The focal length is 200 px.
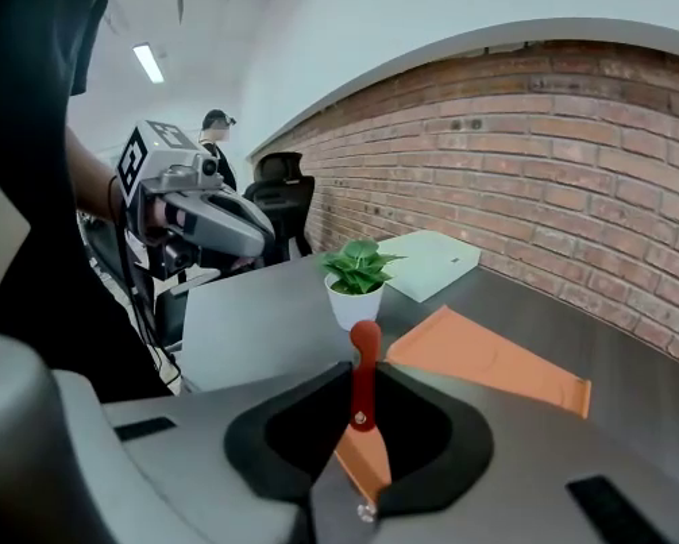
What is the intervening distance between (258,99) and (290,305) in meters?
2.665

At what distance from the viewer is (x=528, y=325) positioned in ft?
1.114

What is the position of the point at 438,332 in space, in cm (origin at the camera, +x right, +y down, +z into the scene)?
(14.5, 9.2, 27.7)

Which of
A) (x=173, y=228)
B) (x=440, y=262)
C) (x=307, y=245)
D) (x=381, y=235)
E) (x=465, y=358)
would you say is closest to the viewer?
(x=173, y=228)

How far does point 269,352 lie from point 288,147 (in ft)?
6.717

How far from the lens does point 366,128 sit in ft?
2.814

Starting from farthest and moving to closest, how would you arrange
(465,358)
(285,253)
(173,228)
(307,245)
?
(307,245) → (285,253) → (465,358) → (173,228)

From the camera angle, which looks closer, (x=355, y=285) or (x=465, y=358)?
(x=465, y=358)

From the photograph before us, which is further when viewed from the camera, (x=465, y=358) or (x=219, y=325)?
(x=219, y=325)

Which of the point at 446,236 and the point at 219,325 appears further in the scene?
the point at 446,236

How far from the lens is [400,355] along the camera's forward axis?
25.5cm

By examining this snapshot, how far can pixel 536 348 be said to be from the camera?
11.22 inches

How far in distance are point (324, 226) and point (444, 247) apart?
1081 mm

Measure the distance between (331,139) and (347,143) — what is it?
198 millimetres

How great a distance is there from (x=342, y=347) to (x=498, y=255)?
1.801ft

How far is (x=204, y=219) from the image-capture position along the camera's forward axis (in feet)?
0.523

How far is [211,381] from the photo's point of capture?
30.0 centimetres

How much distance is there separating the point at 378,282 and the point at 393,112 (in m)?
0.782

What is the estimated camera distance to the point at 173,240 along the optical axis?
198 mm

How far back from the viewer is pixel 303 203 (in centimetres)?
124.9

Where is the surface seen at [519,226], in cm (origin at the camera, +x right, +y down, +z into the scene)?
(51.0, -12.6, 44.5)

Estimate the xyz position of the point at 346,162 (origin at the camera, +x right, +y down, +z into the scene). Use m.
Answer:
(0.031, -0.630, 1.078)

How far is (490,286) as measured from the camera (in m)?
0.484
